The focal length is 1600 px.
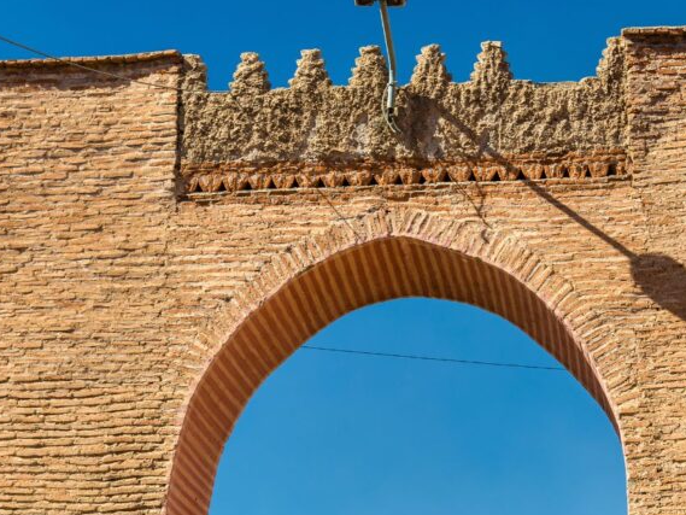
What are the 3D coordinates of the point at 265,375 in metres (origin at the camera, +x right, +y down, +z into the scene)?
(-0.43, 0.66, 9.05)

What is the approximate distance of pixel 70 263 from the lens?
8.70 metres

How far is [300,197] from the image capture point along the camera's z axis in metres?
8.68

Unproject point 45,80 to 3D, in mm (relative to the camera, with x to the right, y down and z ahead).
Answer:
(-1680, -1001, 9111)

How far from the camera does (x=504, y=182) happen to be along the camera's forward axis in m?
8.55

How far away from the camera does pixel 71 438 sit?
8.35m

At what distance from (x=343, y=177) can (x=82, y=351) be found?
1658 millimetres

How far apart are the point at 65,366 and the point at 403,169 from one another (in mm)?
2067

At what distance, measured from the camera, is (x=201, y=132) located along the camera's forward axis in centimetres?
890

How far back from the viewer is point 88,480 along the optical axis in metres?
8.26

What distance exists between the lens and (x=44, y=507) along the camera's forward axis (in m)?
8.21

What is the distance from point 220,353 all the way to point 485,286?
1501mm

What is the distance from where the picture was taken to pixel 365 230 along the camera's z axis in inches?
336

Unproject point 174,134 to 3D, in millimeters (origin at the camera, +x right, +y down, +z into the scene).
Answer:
(-931, -680, 8892)

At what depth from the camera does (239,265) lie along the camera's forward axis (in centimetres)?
856

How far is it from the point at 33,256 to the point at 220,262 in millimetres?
1032

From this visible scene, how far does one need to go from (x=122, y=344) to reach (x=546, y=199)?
93.1 inches

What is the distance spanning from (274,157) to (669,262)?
2.20 metres
